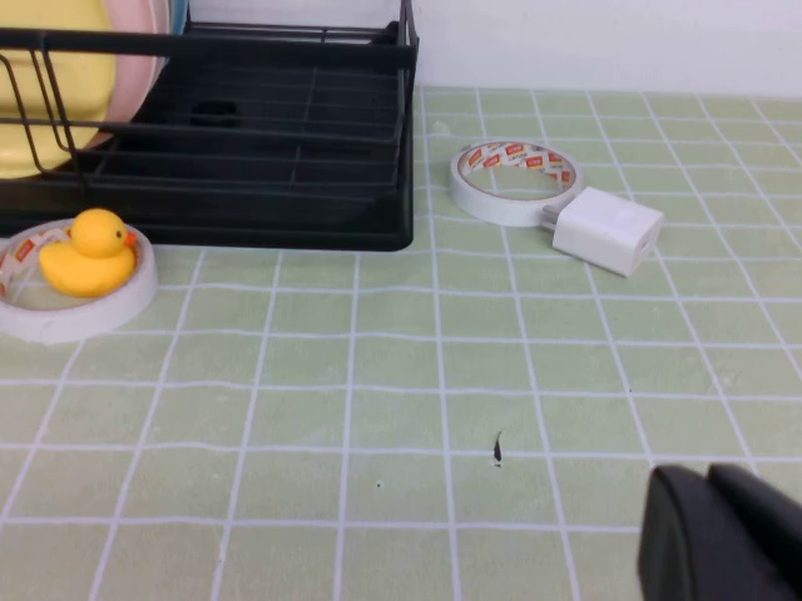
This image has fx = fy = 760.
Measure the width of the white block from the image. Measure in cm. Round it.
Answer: 6
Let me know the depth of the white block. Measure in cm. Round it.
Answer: 48
